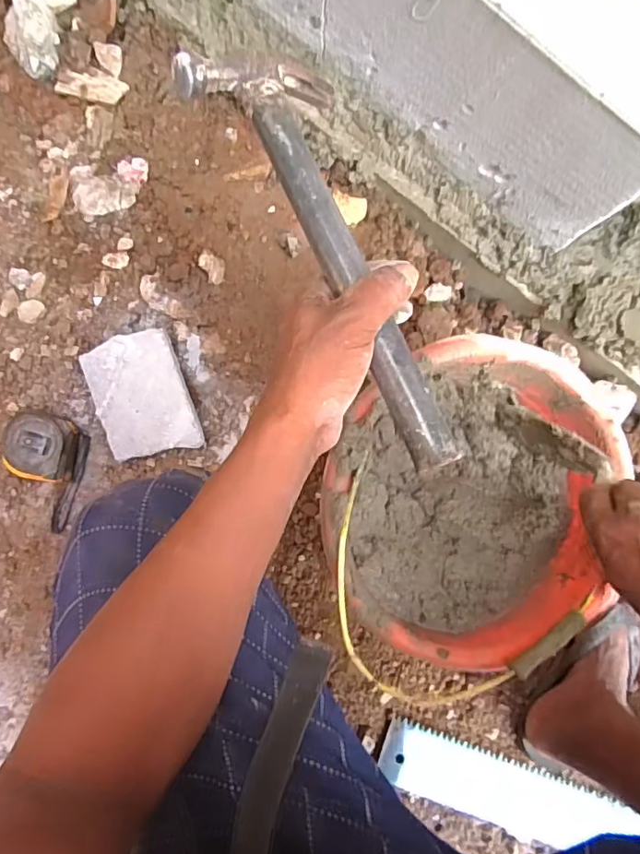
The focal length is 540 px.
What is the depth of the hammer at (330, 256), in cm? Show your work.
Edges: (187, 51), (451, 464)
Real size parallel to the image plane ≈ 30.1 cm
Size in the image = √((451 − 187)² + (464 − 51)²) = 490 px
Depth = focal length × real size ÷ size in the image = 540 × 30.1 ÷ 490 = 33.2 cm
